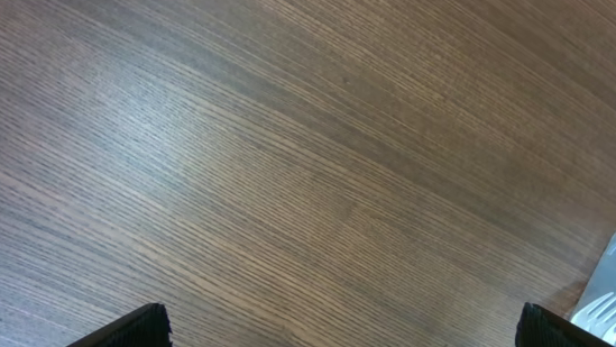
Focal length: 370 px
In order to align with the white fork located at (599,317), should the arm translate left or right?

Hmm, right.

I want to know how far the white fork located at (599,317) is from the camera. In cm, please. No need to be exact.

Estimated at 29 cm.

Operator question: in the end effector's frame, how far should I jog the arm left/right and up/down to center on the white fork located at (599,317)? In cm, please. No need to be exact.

Move 21 cm right and 15 cm down.

